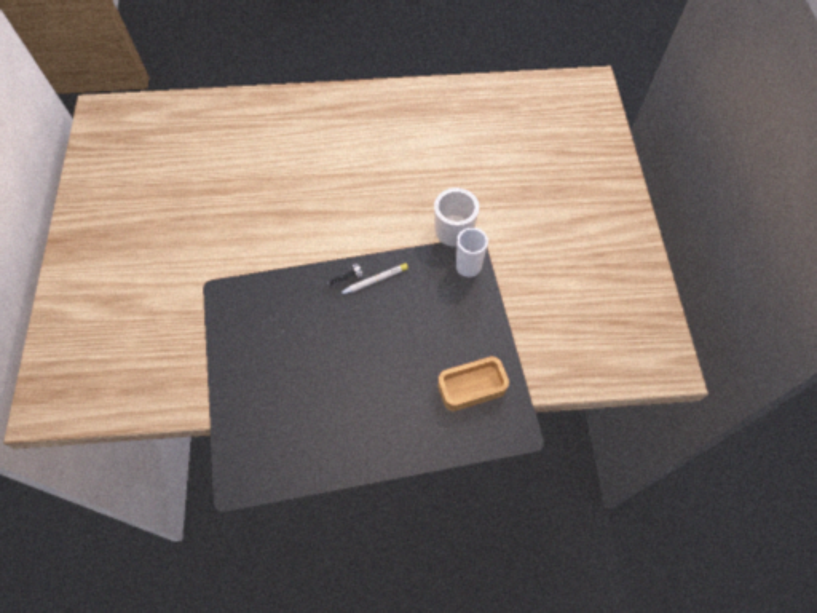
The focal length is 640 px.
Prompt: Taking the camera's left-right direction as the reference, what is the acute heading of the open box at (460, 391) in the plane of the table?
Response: 17 deg

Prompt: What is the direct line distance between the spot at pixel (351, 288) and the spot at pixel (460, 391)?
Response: 21 centimetres

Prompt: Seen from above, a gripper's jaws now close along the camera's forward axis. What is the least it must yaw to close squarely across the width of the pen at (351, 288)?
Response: 25 deg

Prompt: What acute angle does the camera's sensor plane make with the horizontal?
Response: 27 deg

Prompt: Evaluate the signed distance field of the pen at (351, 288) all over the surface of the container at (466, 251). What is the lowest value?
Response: 7 centimetres

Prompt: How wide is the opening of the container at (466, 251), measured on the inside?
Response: 4 centimetres

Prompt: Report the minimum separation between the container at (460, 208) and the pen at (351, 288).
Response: 6 centimetres

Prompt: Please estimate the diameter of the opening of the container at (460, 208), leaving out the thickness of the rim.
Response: 5 centimetres

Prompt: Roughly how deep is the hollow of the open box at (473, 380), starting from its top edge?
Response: 2 centimetres

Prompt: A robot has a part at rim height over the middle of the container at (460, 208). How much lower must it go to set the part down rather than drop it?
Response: 6 centimetres

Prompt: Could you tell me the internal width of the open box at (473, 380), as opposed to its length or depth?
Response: 4 centimetres

